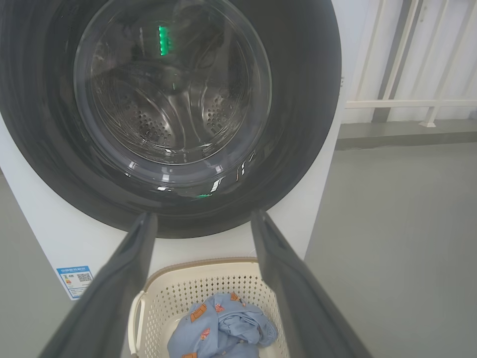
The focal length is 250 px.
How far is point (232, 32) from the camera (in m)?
0.33
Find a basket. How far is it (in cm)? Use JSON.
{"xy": [191, 283], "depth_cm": 50.4}
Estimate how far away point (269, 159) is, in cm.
39.8
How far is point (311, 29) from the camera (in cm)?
29.9
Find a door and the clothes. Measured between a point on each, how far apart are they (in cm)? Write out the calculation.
Door: at (42, 149), depth: about 33.9 cm
Clothes: at (222, 328), depth: about 40.4 cm
Difference in the image plane: about 38.6 cm
Depth difference = 40.4 - 33.9 = 6.5 cm
Straight-line distance = sqrt(difference in the image plane^2 + depth difference^2) = sqrt(38.6^2 + 6.5^2) = 39.1 cm
